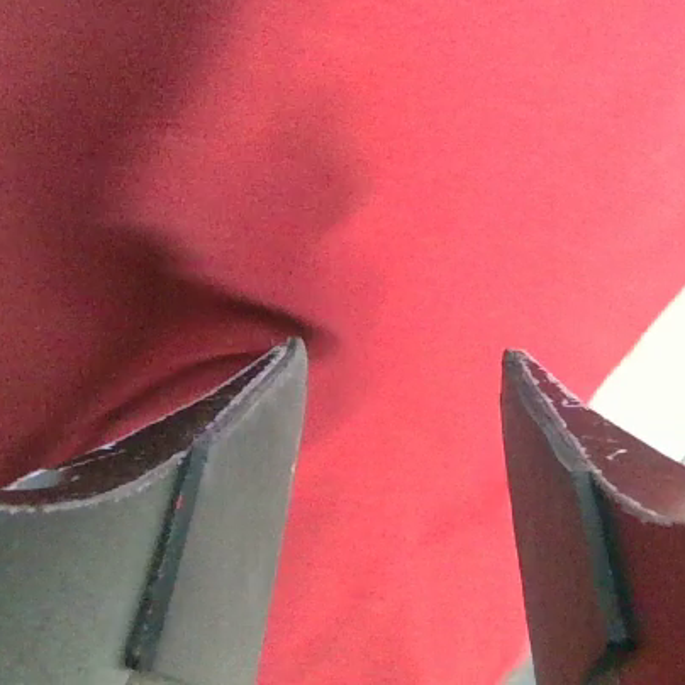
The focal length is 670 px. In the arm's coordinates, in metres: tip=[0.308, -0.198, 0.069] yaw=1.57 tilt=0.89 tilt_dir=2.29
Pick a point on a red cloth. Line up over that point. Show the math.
Red cloth: at (462, 116)
Where the gripper would land: (280, 297)
Gap right in the image ≈ 0.069 m
Gap up in the image ≈ 0.046 m
Image right, in the arm's axes = (cos(yaw), sin(yaw)) = (cos(1.57), sin(1.57)) = (0.001, 1.000)
Image up, in the arm's axes = (-sin(yaw), cos(yaw)) = (-1.000, 0.001)
Move = gap right * image right + gap up * image up = 0.069 * (0.001, 1.000) + 0.046 * (-1.000, 0.001) = (-0.046, 0.069) m
Target = tip + move = (0.308, -0.198) + (-0.046, 0.069) = (0.262, -0.129) m
Length of the move = sqrt((-0.046)^2 + 0.069^2) = 0.083 m
Lined up before moving (within 0.02 m)? 0.083 >= 0.02, so no
